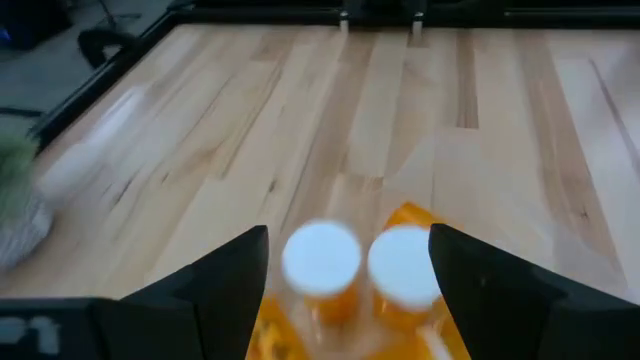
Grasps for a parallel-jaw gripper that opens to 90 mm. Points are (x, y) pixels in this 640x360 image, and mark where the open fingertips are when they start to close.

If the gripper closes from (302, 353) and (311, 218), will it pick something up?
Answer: Yes

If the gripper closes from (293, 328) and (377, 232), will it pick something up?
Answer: No

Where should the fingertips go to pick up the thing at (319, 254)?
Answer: [[316, 348], [335, 220]]

